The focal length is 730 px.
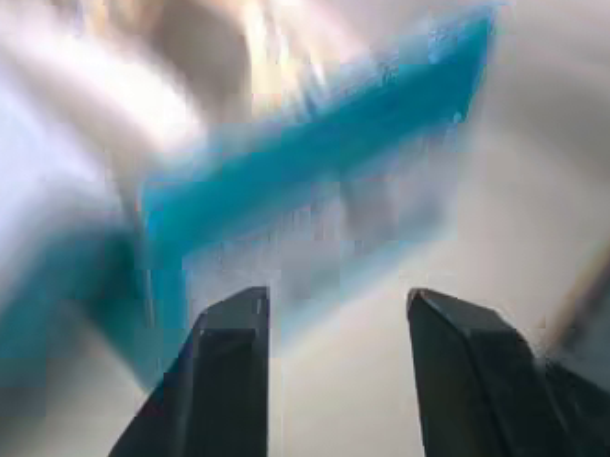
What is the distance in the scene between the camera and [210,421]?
0.221 feet

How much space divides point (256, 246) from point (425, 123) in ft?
0.216

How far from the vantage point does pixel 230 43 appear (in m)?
0.230

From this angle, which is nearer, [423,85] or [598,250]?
[423,85]

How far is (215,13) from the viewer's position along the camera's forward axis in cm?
23.4

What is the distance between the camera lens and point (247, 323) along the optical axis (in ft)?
0.267

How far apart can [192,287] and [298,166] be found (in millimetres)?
42

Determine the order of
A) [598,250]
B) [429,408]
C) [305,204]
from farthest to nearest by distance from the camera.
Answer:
1. [598,250]
2. [305,204]
3. [429,408]

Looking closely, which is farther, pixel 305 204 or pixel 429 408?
pixel 305 204

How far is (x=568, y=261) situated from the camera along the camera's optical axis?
26.5 centimetres

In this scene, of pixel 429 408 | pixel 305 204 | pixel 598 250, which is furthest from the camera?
pixel 598 250

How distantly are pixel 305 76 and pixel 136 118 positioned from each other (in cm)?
5.7

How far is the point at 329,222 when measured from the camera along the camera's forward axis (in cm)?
21.9

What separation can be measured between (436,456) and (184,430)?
3.3cm

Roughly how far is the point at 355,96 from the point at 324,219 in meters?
0.043

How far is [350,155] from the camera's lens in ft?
0.668

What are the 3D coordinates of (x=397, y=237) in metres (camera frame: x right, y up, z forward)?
(0.033, -0.004, 0.260)

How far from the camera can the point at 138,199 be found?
151 millimetres

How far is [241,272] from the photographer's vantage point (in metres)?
0.201

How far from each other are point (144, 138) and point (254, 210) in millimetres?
36

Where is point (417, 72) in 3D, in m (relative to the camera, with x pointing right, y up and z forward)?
(0.031, 0.042, 0.201)

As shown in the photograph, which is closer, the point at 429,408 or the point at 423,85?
the point at 429,408

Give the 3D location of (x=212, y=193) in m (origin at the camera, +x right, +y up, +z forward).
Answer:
(-0.021, 0.008, 0.168)
